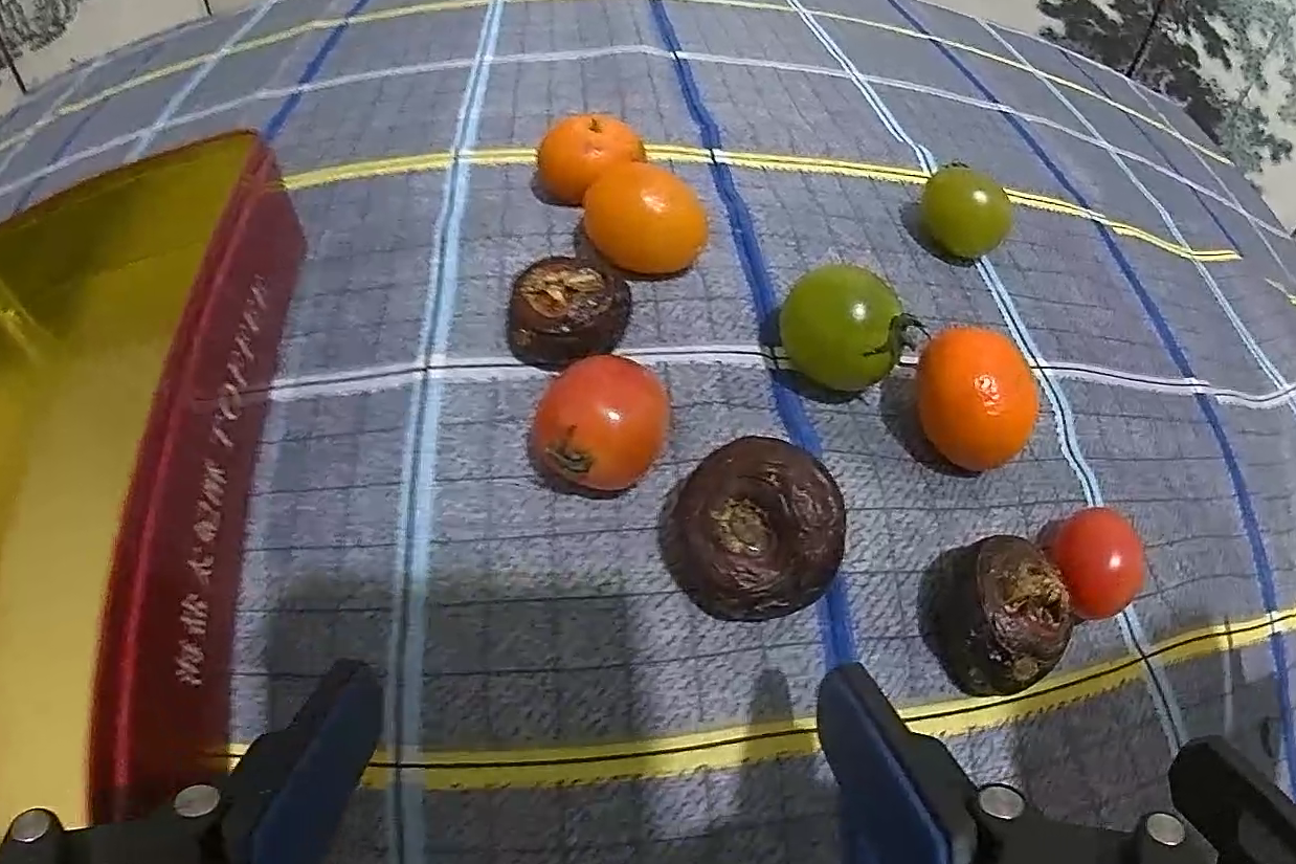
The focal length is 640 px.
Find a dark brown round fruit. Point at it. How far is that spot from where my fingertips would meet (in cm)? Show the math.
Where the fingertips would meet: at (595, 659), depth ≈ 13.1 cm
Dark brown round fruit: at (754, 527), depth ≈ 13.7 cm
Forward = object depth − fingertip depth = 13.7 − 13.1 = 0.6 cm
Right of the fingertips ≈ 3.4 cm
Down from the fingertips ≈ -2.7 cm
Straight-line distance = √(forward² + right² + down²) = √(0.6² + 3.4² + (-2.7)²) = 4.4 cm
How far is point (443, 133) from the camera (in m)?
0.24
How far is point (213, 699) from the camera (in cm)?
12.9
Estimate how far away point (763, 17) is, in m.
0.33
